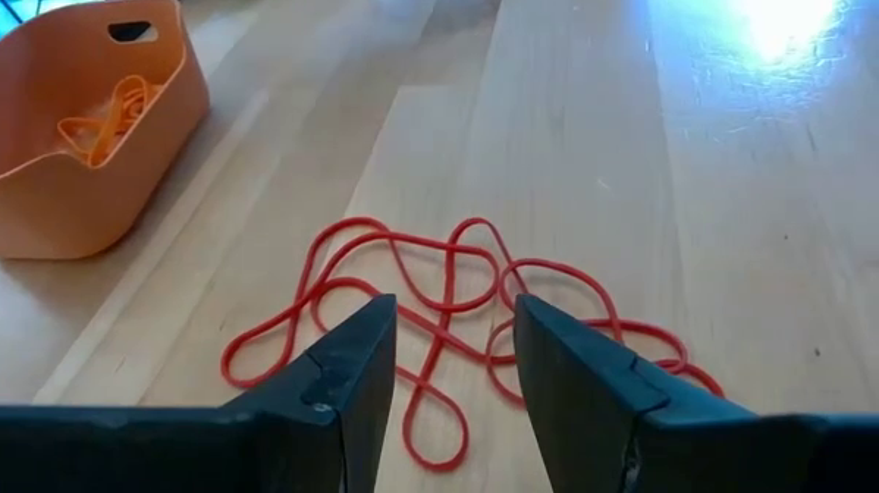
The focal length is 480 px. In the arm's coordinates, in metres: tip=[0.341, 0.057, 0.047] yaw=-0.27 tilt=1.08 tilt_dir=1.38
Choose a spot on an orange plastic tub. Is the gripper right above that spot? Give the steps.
Orange plastic tub: pixel (33, 204)
Spot straight below the gripper: (474, 411)
Error right in the picture: about -0.164 m
Error up in the picture: about 0.073 m
Picture right, in the arm's axes = (cos(yaw), sin(yaw)) = (cos(-0.27), sin(-0.27)) = (0.964, -0.267)
Picture up, in the arm's axes = (-sin(yaw), cos(yaw)) = (0.267, 0.964)
Move = error right * picture right + error up * picture up = -0.164 * (0.964, -0.267) + 0.073 * (0.267, 0.964) = (-0.139, 0.114) m
New position = tip + move = (0.341, 0.057) + (-0.139, 0.114) = (0.202, 0.171) m
Distance to move = sqrt((-0.139)^2 + 0.114^2) = 0.180 m
Lined up (within 0.02 m)? 0.180 >= 0.02, so no
